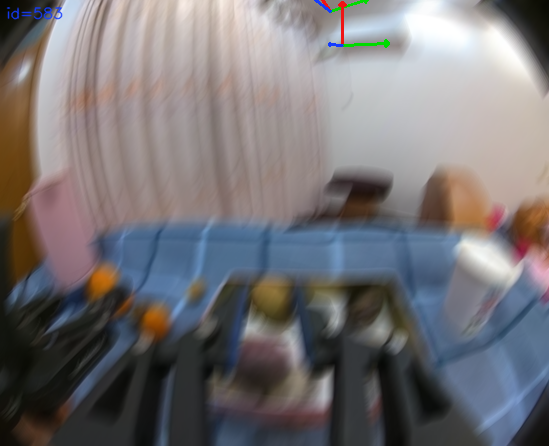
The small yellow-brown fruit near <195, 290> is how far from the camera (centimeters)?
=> The depth is 26.9 cm.
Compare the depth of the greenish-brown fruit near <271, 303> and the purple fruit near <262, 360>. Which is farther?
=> The purple fruit, I'd say.
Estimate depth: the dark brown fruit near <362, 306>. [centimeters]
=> Maybe 20.2 cm.
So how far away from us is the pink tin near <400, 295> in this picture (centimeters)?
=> Estimated at 18.1 cm.
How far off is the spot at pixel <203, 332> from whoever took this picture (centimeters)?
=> 7.2 cm.
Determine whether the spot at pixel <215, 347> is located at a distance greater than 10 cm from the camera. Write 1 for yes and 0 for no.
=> 0
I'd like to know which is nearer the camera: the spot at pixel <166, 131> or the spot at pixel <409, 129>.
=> Looks like the spot at pixel <166, 131>.
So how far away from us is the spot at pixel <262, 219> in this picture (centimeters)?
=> I'd say 173.9 cm.
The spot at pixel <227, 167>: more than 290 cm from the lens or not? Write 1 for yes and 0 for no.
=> 0
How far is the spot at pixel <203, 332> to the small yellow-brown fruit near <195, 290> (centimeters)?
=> It comes to 21.3 cm.
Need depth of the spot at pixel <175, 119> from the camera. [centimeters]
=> Approximately 100.3 cm.
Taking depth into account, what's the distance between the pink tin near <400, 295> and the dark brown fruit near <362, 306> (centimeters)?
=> It's about 4.4 cm.
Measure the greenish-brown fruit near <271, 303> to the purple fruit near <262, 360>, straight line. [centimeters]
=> About 6.9 cm.
